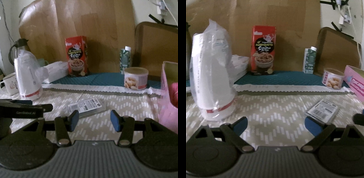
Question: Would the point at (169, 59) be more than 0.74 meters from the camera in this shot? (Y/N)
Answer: N

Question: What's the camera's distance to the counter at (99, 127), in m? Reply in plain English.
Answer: The range from the camera to the counter at (99, 127) is 0.185 meters.

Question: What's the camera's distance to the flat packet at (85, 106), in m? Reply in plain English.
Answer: The depth of the flat packet at (85, 106) is 0.237 meters.

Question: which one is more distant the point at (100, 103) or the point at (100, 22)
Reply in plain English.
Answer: Between the point at (100, 103) and the point at (100, 22), the greater distance from the camera belongs to the point at (100, 22).

